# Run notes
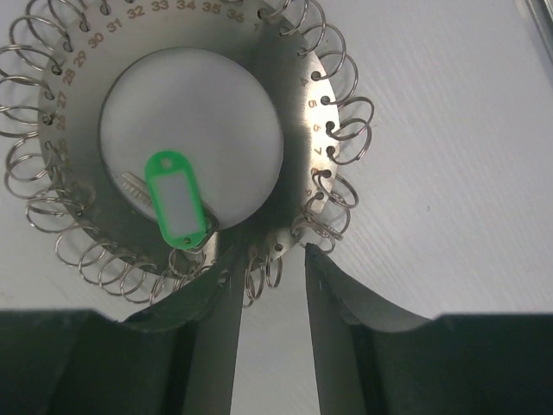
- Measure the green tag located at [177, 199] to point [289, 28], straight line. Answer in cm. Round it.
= 9
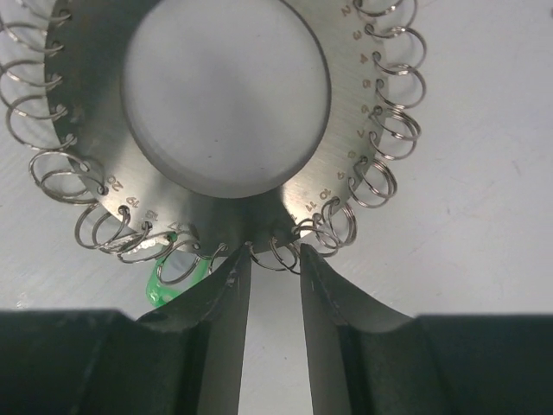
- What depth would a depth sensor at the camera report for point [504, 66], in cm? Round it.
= 16
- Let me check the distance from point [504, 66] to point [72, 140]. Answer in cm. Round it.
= 20
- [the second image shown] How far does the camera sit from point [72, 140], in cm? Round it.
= 14
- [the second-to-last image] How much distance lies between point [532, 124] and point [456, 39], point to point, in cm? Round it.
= 6
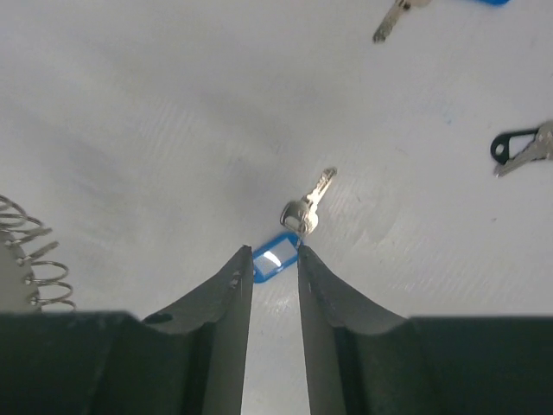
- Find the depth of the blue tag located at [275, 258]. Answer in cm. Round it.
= 24
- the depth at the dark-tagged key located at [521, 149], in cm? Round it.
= 23
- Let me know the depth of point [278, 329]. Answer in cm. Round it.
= 25
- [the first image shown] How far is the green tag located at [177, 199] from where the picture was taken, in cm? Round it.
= 17
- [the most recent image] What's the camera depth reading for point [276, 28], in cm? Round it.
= 21
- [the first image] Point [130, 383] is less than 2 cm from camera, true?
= no
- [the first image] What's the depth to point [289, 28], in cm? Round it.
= 15
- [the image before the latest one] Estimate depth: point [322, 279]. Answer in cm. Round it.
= 10
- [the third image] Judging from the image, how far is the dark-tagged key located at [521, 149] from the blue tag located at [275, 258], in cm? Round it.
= 18
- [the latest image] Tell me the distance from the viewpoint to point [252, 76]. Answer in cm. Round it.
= 22
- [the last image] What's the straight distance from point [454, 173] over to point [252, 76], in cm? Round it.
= 15
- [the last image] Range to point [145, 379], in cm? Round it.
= 4
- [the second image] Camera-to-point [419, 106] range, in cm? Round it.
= 16
